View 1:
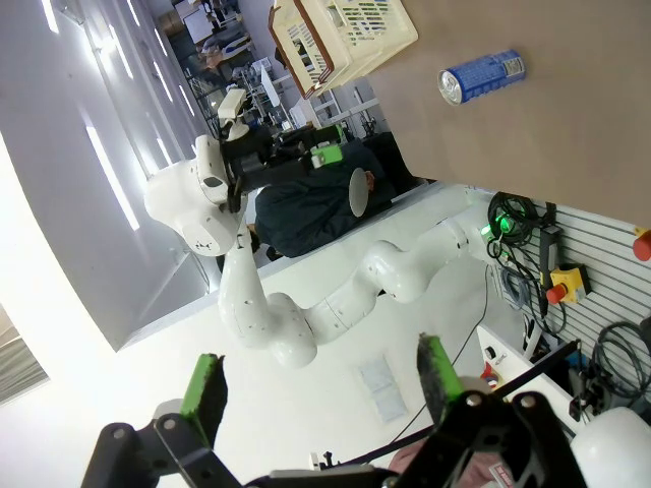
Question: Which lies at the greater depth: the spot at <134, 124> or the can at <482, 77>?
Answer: the spot at <134, 124>

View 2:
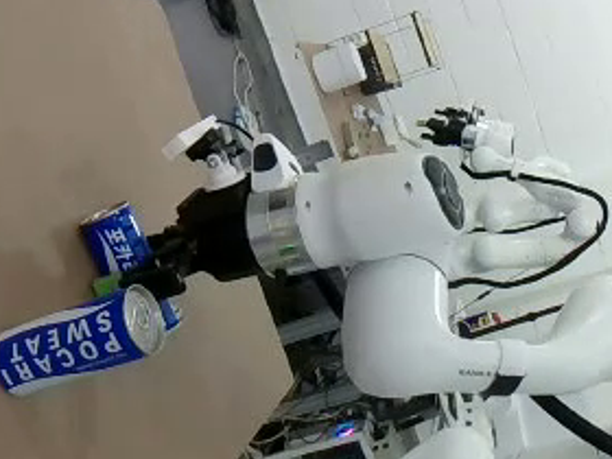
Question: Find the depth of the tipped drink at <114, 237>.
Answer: around 749 mm

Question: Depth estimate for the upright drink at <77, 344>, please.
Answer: around 552 mm

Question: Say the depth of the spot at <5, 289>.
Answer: around 622 mm

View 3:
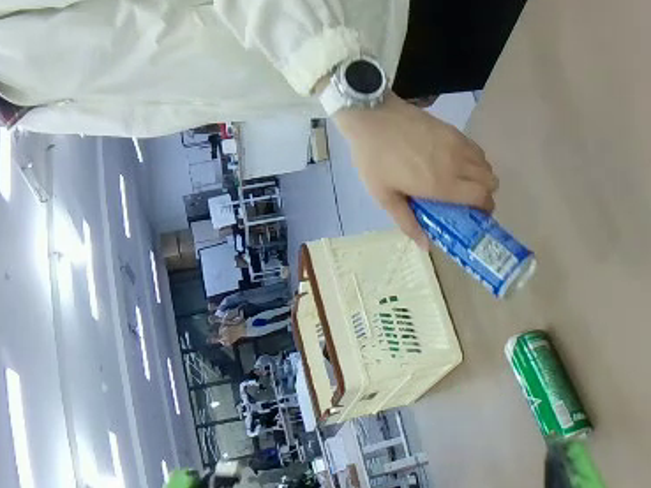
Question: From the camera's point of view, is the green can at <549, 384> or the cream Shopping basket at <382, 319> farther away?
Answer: the cream Shopping basket

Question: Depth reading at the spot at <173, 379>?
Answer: around 4830 mm

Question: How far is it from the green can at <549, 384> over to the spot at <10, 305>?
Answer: around 3713 mm

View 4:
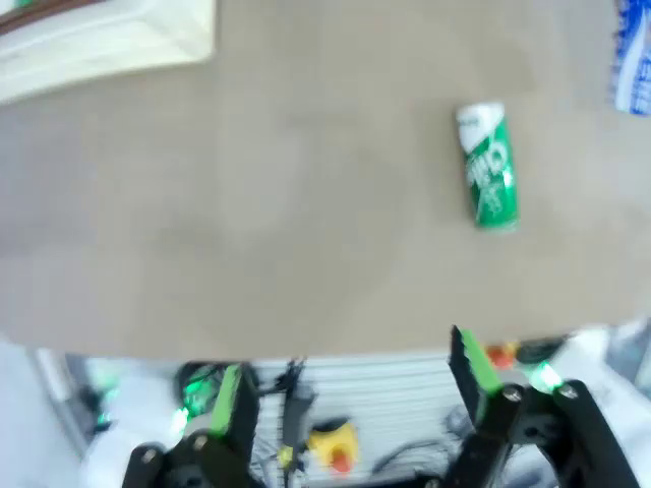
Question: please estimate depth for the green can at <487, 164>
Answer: around 338 mm

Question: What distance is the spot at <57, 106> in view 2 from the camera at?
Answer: around 778 mm

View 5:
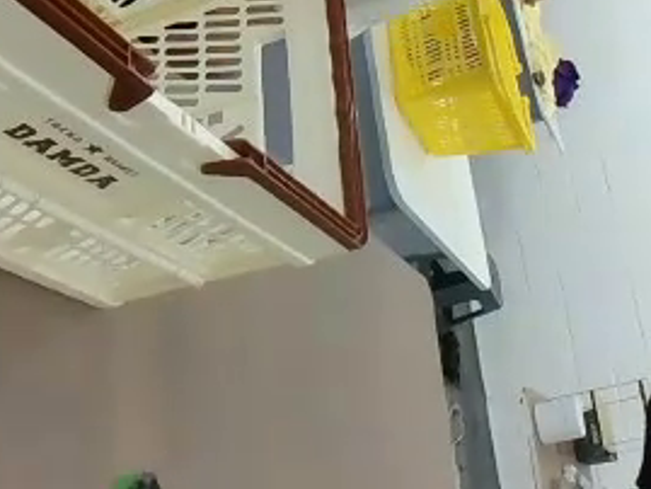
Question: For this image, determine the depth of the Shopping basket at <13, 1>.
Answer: around 288 mm

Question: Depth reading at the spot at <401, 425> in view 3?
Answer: around 3946 mm

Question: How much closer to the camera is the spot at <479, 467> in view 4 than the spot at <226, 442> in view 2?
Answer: 826 mm

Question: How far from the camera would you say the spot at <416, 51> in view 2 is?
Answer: around 3055 mm

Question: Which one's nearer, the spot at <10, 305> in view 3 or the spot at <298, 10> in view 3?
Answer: the spot at <298, 10> in view 3

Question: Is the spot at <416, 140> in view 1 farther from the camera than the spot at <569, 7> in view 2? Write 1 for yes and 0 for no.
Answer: 0

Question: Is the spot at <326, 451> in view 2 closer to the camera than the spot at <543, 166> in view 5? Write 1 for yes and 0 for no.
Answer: 1

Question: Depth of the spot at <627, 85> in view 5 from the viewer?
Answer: around 4630 mm

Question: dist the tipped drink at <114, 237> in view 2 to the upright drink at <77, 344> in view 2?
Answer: around 212 mm

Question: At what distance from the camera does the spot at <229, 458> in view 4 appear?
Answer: around 83 mm

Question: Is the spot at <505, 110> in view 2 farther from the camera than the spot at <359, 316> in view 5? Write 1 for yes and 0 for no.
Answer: 1

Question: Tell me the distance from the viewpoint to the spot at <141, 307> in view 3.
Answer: around 4899 mm

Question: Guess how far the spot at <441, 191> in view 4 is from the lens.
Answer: around 390 mm

